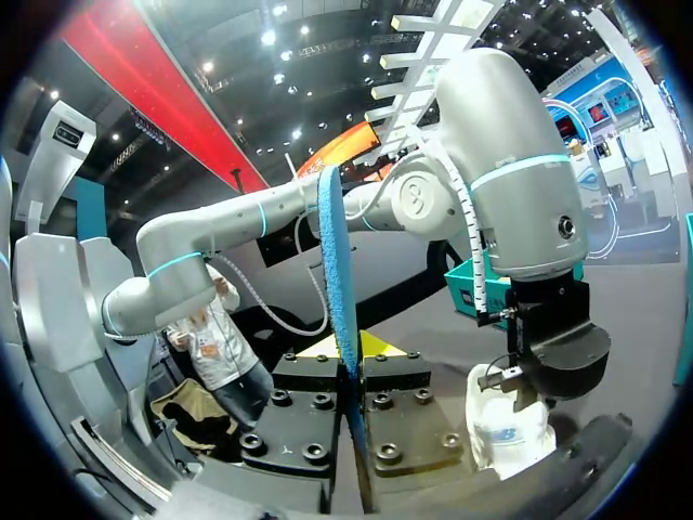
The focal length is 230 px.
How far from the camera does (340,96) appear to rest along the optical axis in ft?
18.091

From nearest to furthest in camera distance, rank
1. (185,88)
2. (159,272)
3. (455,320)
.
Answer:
(159,272) → (455,320) → (185,88)

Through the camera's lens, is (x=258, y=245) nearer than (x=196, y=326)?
No

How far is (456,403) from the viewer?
33.5cm

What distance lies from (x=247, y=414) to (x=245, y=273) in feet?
5.974

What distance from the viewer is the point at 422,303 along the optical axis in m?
0.948

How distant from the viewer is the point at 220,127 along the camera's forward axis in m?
4.635

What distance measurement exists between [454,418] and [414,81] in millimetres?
7547

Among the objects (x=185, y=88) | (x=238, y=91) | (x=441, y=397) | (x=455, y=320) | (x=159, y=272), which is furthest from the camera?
(x=238, y=91)

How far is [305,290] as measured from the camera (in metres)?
2.621

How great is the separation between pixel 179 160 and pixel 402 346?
6.817 m

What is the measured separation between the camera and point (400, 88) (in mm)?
5578

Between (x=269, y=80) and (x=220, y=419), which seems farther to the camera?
(x=269, y=80)

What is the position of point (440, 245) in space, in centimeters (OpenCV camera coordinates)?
(112.9, -5.3, 277.6)

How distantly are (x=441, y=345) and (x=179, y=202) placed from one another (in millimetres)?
7346

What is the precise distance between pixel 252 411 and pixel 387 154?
24.054ft

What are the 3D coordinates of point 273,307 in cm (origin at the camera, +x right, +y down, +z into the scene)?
(-92.6, 68.4, 256.5)

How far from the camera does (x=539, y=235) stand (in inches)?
4.42

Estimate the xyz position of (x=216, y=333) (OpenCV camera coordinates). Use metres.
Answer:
(-0.760, 0.470, 1.069)

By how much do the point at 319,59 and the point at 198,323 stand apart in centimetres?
603.0

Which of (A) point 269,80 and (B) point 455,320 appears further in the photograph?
(A) point 269,80

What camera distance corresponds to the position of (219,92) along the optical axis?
389.8cm

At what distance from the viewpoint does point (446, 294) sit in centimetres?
91.0
